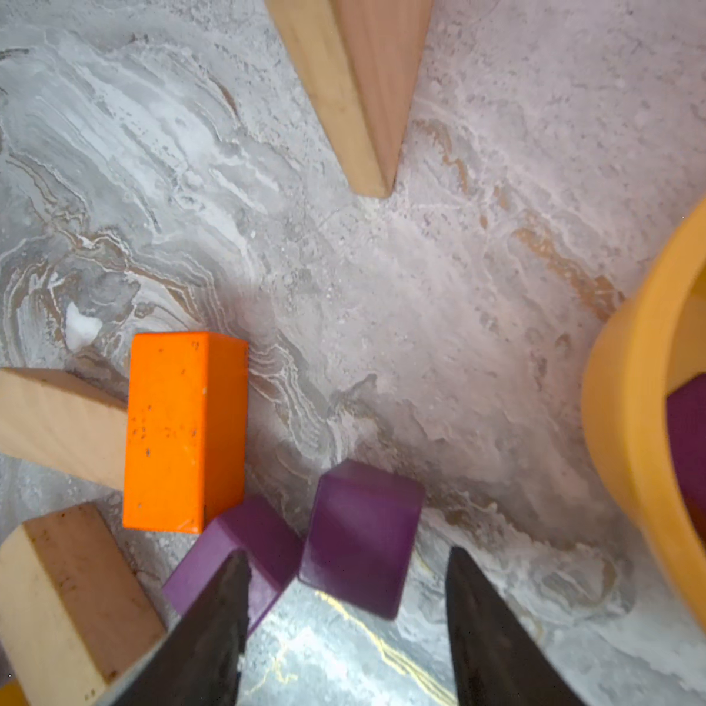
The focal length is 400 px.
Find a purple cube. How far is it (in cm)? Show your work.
Location: (369, 503)
Edge pixels: (309, 526), (412, 549)
Apparent size = √((412 - 309)² + (549 - 526)²) = 106 px
Actual size ≈ 2.9 cm
Distance from the camera = focal length × actual size / apparent size = 400 × 2.9 / 106 = 10.9 cm
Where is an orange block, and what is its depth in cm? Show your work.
Location: (185, 437)
Edge pixels: (127, 429), (245, 435)
Apparent size = √((245 - 127)² + (435 - 429)²) = 118 px
Actual size ≈ 3.8 cm
Distance from the camera = focal length × actual size / apparent size = 400 × 3.8 / 118 = 12.9 cm
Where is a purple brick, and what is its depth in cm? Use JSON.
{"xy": [252, 528], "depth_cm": 12.7}
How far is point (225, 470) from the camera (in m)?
0.134
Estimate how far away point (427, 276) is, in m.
0.141
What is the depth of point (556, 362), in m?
0.128
